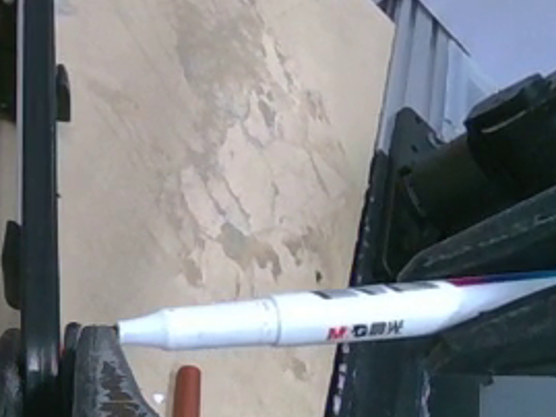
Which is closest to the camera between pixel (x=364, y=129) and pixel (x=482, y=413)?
Pixel (x=482, y=413).
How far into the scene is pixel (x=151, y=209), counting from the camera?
18.1 in.
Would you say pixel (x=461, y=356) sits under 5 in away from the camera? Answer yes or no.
No.
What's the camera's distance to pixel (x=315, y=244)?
22.0 in.
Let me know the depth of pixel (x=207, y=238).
19.0 in.
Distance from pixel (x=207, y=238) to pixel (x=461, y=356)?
12.4 in.
